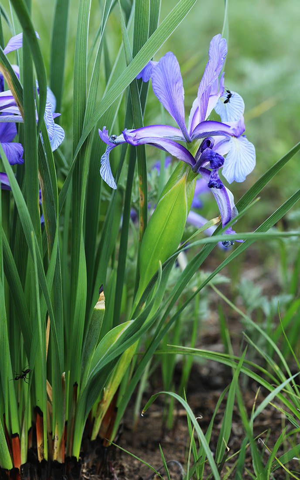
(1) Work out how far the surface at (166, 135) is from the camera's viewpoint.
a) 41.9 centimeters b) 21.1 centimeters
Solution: b
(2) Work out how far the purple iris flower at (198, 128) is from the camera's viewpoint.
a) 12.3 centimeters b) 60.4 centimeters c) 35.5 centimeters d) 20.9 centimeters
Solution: d
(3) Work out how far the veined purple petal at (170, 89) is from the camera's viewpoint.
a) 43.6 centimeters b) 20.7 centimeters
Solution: b
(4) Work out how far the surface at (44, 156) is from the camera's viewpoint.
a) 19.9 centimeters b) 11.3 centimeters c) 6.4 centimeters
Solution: a
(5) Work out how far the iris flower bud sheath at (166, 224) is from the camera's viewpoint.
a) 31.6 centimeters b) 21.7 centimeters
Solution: b
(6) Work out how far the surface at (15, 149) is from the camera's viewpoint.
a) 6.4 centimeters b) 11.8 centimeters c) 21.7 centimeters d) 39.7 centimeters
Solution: c
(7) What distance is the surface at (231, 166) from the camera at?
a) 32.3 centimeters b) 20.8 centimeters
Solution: b
